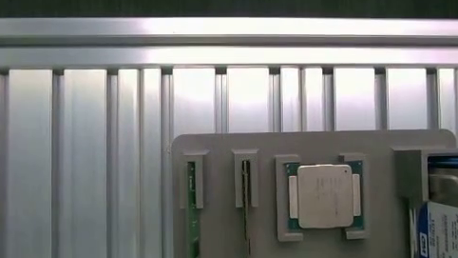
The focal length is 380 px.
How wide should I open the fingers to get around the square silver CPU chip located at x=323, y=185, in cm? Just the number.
3.7
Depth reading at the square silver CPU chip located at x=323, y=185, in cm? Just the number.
25.5
